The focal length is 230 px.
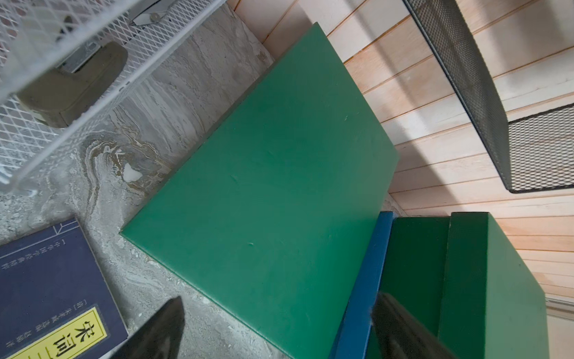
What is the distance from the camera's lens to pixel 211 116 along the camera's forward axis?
342mm

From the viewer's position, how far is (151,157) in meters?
0.289

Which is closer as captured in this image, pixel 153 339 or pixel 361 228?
pixel 153 339

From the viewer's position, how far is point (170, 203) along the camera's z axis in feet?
0.611

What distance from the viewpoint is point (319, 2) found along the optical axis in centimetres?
33.4

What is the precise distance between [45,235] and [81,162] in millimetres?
75

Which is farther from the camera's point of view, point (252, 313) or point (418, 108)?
point (418, 108)

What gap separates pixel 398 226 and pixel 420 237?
36 mm

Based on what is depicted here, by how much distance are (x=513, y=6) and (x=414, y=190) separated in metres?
0.388

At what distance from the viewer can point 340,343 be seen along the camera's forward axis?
11.45 inches

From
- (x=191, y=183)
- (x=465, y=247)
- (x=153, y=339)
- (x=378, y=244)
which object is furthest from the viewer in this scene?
(x=378, y=244)

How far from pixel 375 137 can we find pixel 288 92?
0.171m

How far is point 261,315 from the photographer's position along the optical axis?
22.0 centimetres

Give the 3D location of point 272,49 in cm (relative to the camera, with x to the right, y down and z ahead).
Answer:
(-2.7, -22.5, 42.0)

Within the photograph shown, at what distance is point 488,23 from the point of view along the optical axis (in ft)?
0.933

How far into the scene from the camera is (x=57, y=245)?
223 millimetres

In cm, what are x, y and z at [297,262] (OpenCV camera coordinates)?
(1.1, 8.4, 25.1)

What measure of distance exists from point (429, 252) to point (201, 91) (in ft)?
1.235

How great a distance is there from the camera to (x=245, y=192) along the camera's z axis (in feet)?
0.735

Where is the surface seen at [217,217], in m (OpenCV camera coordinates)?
(-0.062, 0.032, 0.206)

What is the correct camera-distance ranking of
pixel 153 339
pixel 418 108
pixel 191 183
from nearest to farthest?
1. pixel 153 339
2. pixel 191 183
3. pixel 418 108

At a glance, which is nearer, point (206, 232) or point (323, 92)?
point (206, 232)

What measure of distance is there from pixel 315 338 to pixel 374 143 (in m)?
0.262
